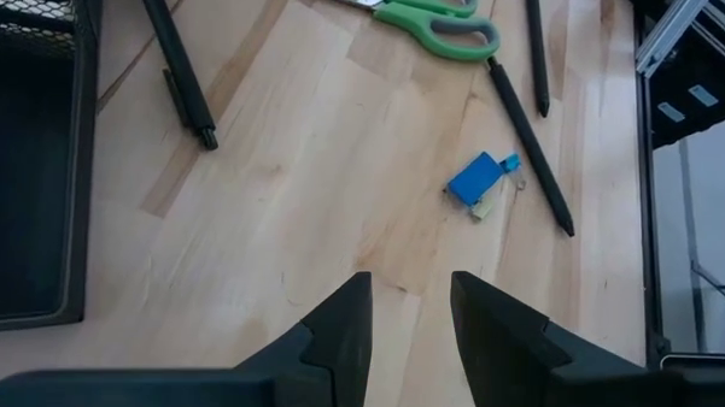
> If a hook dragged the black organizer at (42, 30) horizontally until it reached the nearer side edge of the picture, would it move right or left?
Left.
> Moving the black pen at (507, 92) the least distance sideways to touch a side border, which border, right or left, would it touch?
Right.
